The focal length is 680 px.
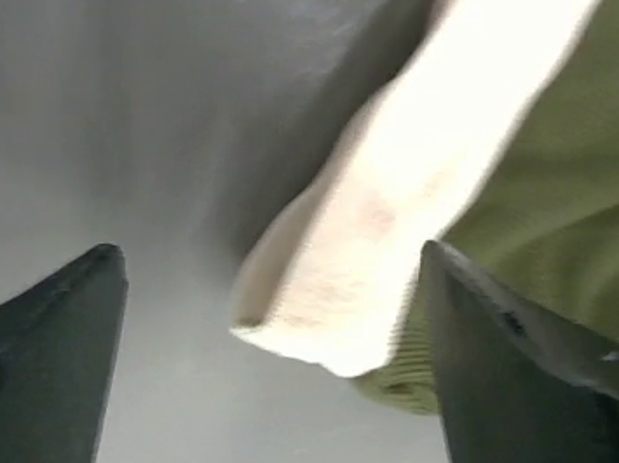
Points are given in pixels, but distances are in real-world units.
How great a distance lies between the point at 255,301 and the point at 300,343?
0.63 inches

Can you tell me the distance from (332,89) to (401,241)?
0.041m

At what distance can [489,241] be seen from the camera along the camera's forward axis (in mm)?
198

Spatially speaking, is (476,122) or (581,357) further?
(476,122)

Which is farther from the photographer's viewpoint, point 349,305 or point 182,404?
point 182,404

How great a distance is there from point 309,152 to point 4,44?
73 millimetres

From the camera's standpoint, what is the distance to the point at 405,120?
15.8 cm

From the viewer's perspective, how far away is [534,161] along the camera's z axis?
0.619ft

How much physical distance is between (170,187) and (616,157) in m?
0.126

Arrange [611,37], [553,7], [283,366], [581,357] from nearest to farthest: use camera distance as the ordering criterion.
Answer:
[581,357] → [553,7] → [611,37] → [283,366]

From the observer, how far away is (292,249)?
0.561ft

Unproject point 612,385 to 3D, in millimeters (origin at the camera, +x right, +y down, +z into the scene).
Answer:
(32, 16, 77)

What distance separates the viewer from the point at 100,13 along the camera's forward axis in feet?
0.442

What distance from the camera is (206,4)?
141 mm

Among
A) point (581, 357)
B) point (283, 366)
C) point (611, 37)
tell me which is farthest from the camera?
point (283, 366)

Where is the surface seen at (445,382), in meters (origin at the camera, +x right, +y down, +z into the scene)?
(0.025, 0.028, 0.131)

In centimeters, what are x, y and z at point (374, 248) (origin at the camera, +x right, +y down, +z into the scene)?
(1.5, 0.4, 16.8)

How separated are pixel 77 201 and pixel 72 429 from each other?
5.9cm

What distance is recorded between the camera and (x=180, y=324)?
0.181 metres

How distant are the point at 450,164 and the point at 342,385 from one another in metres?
0.081

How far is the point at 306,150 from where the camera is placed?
166 millimetres

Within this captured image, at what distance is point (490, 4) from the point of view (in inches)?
5.90

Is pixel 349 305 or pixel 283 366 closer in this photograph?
pixel 349 305
